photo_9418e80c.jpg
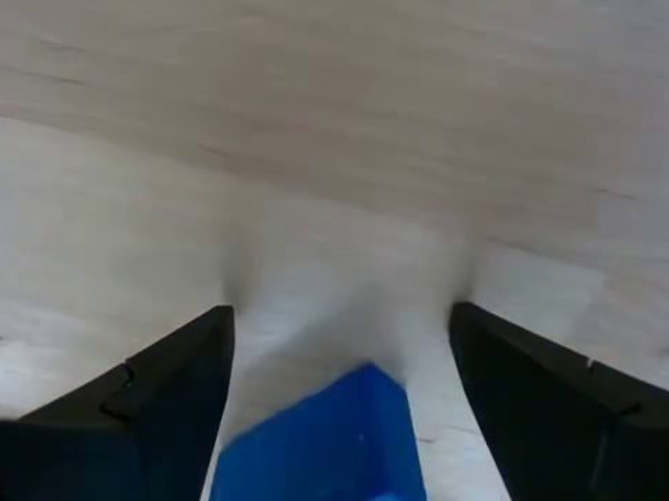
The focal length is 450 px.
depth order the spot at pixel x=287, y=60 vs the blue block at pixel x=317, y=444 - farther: The blue block at pixel x=317, y=444
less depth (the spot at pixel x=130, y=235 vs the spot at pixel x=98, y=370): The spot at pixel x=130, y=235
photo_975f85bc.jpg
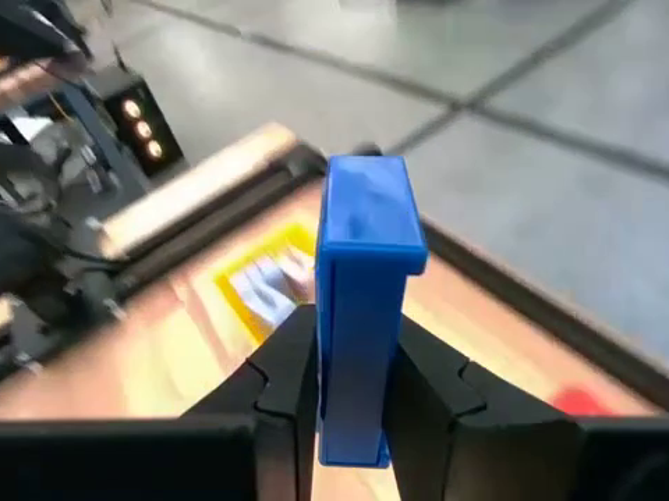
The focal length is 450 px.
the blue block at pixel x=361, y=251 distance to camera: 7.1 cm
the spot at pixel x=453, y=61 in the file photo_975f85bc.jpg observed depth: 253.0 cm
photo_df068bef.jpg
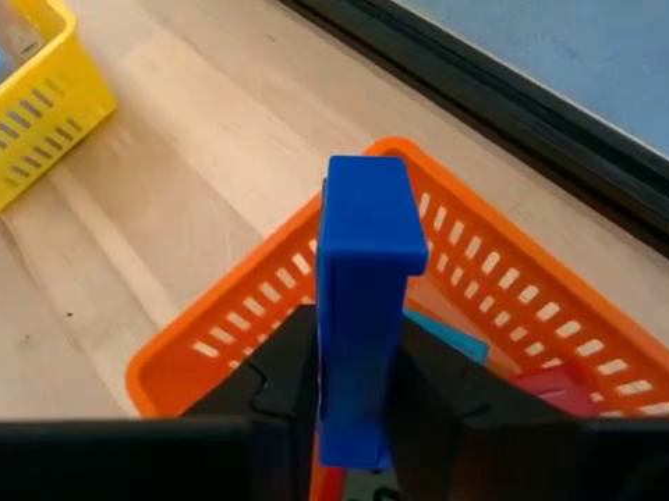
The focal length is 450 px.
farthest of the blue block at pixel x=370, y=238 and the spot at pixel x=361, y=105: The spot at pixel x=361, y=105
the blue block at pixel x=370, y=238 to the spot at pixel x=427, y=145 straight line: 14.3 cm
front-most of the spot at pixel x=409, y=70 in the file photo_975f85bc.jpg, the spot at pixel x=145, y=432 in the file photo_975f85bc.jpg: The spot at pixel x=145, y=432 in the file photo_975f85bc.jpg
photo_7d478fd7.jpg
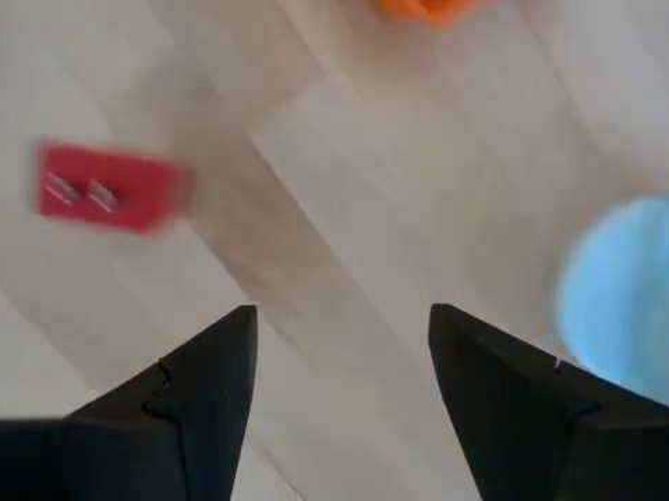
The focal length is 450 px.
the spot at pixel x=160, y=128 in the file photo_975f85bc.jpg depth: 237.7 cm
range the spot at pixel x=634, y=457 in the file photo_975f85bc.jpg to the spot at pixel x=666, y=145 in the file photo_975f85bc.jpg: 209.6 cm
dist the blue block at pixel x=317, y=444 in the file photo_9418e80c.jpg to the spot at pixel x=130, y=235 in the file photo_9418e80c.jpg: 6.3 cm
